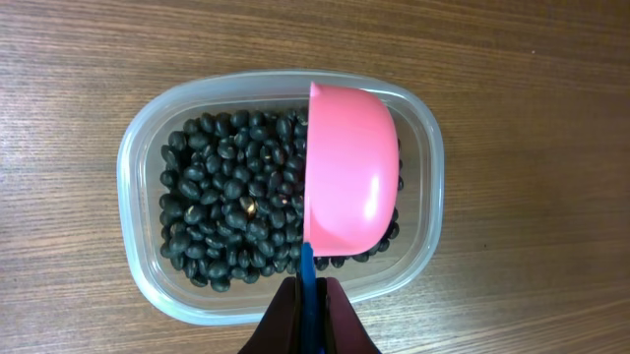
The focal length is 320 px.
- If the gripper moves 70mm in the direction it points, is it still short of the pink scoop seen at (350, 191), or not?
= No
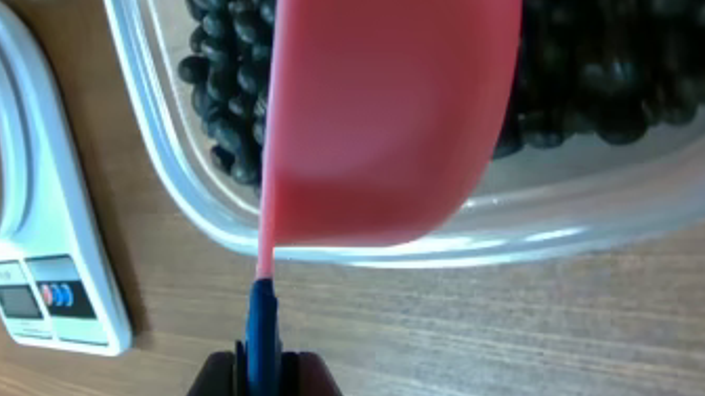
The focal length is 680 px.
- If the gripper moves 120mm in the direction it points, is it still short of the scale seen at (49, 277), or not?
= Yes
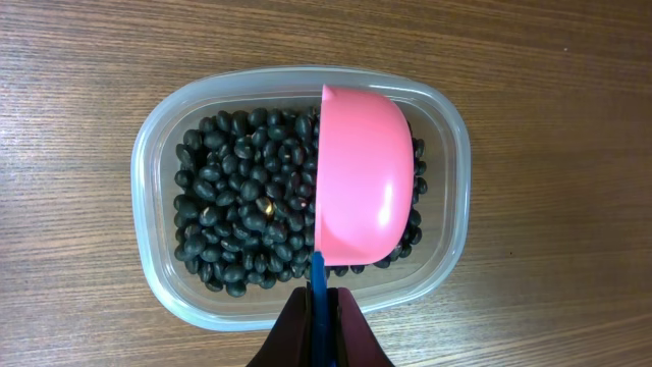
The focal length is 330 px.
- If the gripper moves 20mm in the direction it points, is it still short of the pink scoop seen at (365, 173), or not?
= Yes
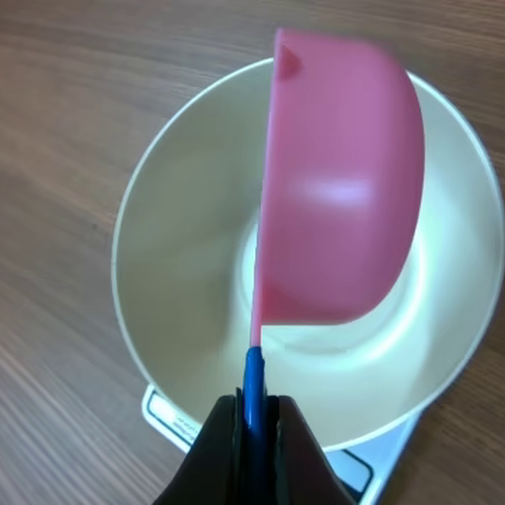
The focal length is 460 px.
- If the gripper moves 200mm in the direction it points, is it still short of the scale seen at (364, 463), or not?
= No
